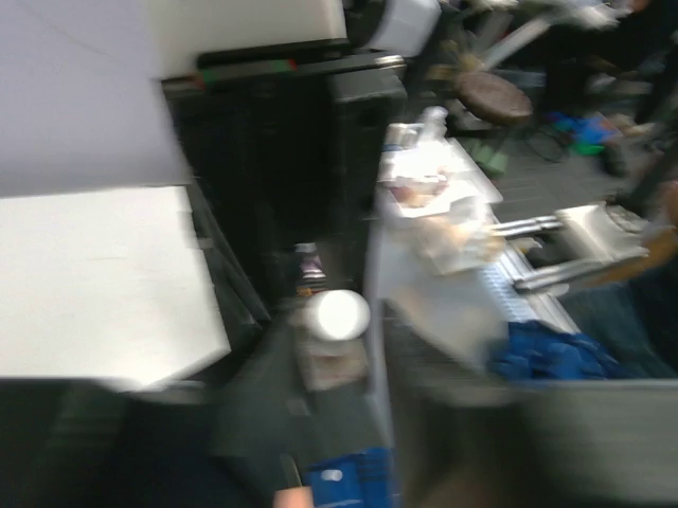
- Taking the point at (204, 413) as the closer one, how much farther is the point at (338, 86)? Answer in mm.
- 78 millimetres
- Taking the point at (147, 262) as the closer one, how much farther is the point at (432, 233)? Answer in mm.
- 156 millimetres
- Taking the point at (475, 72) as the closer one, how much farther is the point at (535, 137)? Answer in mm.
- 1216 millimetres
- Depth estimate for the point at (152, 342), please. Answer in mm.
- 543 millimetres
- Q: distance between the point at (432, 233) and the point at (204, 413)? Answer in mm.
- 742 millimetres
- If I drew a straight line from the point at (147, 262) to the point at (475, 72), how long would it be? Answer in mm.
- 1542 millimetres
